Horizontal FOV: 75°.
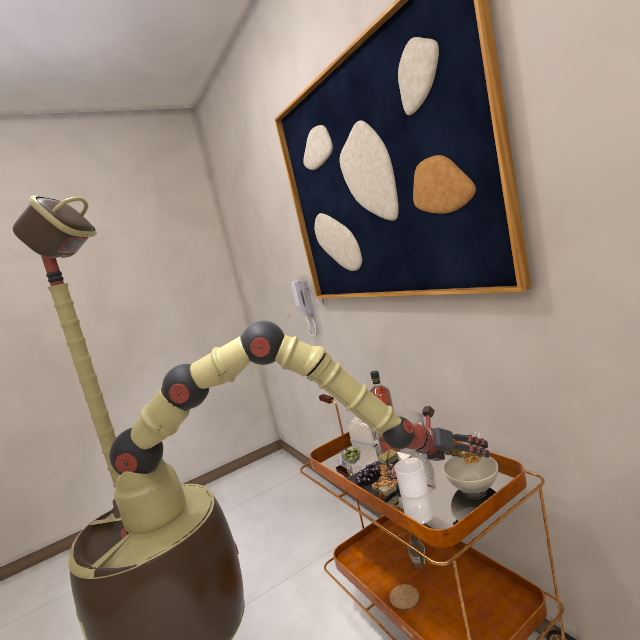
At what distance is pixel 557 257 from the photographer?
1041 millimetres

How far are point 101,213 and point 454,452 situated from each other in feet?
8.292

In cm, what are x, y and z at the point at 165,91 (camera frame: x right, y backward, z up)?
(-95.1, -257.0, 140.6)

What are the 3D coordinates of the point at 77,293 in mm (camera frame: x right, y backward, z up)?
(-1513, -2606, 165)

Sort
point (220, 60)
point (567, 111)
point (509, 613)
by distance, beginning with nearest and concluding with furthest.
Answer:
point (567, 111), point (509, 613), point (220, 60)

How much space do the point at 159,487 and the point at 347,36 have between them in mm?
1544

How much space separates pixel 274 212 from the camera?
230.6 centimetres

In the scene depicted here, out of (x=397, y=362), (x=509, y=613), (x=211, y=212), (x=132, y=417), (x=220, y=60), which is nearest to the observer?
(x=509, y=613)

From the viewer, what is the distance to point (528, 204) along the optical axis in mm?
1066

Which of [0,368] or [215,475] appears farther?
[215,475]

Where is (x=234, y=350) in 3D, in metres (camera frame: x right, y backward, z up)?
(-0.205, -1.000, -0.073)

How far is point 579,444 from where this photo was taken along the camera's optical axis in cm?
113.0

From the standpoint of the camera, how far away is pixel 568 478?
1.188 meters

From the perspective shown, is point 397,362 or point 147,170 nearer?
point 397,362

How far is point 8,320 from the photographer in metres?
2.439

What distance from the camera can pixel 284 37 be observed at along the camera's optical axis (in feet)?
5.806

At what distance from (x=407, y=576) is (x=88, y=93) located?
2879mm

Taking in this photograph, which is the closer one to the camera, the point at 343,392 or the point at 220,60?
the point at 343,392

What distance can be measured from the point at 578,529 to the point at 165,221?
2751 millimetres

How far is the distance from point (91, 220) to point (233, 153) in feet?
3.261

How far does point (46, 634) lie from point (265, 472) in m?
1.423

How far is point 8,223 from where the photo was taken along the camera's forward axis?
2.425 m

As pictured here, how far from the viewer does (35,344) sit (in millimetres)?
2507
